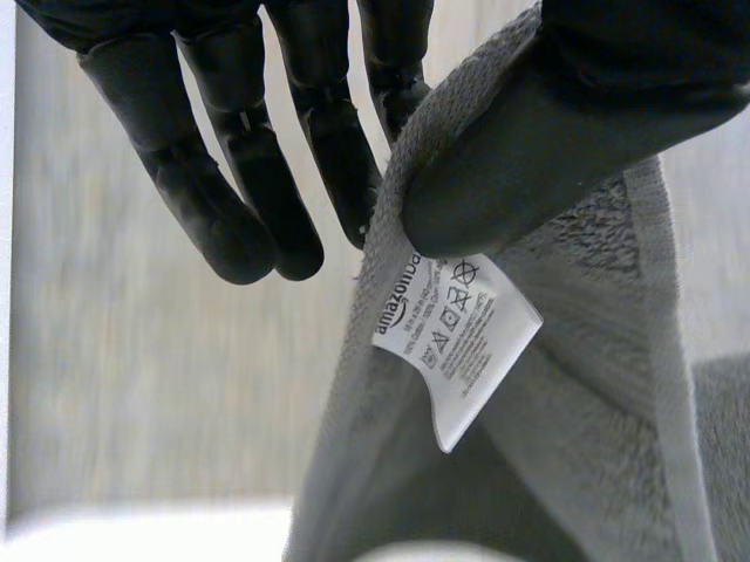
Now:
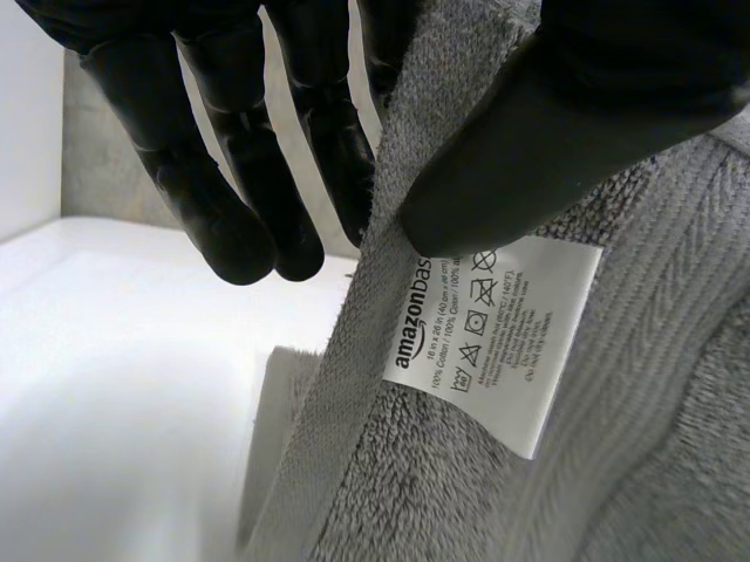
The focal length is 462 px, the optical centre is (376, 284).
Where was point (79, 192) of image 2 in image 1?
[29, 493]
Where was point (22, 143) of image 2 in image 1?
out of view
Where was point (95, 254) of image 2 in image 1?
out of view
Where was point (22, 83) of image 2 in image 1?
out of view
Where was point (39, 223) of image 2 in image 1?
out of view
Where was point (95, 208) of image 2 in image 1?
[48, 507]
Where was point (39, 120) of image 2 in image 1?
out of view
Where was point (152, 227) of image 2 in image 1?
[113, 515]
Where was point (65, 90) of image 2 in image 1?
[12, 392]
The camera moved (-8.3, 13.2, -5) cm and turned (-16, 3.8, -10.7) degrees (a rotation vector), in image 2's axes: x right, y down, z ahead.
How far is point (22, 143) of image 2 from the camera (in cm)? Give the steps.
Match in image 1: out of view, so can't triangulate
Depth: about 49.0 cm
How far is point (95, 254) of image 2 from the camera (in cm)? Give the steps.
Match in image 1: out of view, so can't triangulate
Depth: about 48.7 cm
